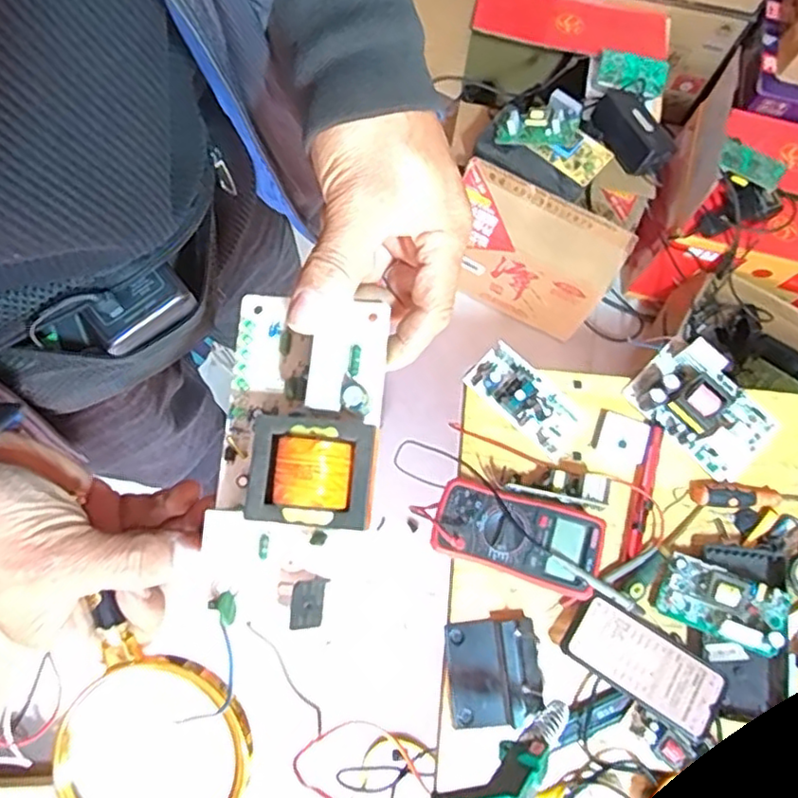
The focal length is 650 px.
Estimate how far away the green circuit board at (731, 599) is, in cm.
70.3
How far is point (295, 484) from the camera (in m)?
0.283
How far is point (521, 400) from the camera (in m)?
0.755
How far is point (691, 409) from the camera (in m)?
0.753
